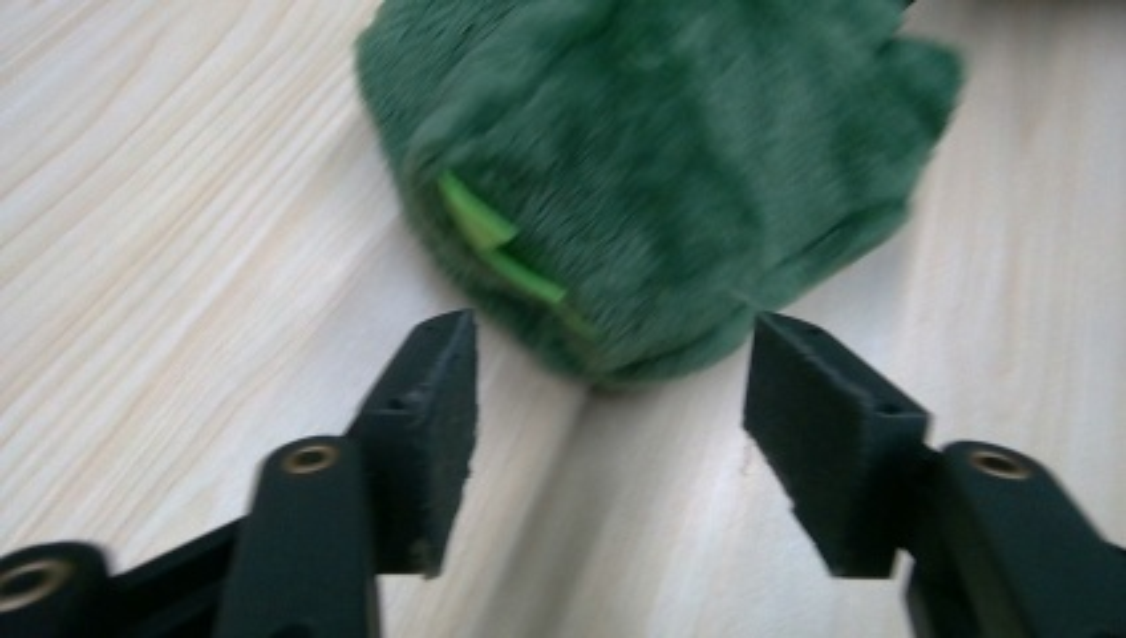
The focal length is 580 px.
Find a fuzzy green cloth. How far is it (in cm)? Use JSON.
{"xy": [659, 152], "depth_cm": 13.3}
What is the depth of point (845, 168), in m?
0.151
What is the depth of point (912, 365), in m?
0.172
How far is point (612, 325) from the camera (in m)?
0.137
